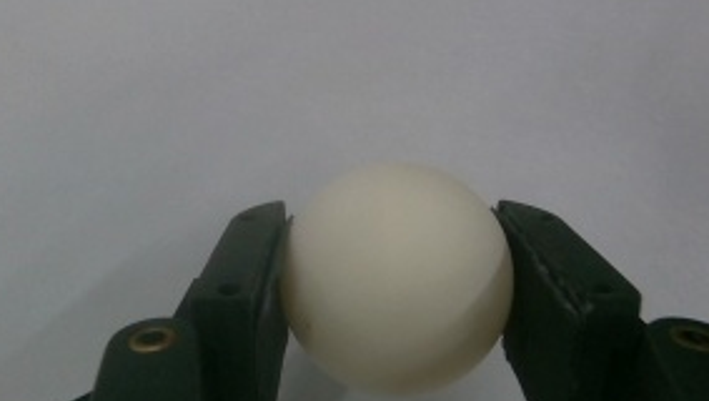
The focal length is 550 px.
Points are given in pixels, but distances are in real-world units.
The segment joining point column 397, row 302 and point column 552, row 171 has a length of 0.125 m.
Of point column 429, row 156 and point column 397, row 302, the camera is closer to point column 397, row 302.
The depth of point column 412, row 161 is 0.168 m.
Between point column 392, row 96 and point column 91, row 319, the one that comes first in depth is point column 91, row 319.
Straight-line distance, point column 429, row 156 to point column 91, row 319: 0.105 m.
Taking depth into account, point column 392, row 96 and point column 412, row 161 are 0.027 m apart.
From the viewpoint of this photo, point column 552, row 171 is 0.177 m away.
